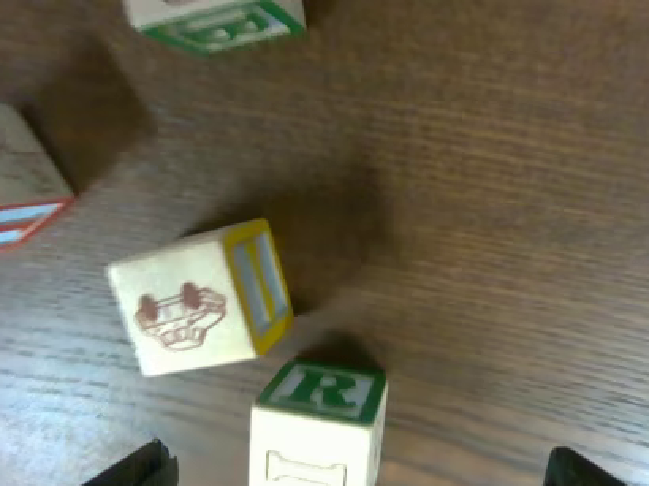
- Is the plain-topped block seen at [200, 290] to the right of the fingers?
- no
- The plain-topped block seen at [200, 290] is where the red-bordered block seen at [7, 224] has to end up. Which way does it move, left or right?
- right
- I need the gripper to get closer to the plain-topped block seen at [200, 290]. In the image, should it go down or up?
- up
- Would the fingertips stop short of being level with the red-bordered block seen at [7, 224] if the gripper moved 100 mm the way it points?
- no
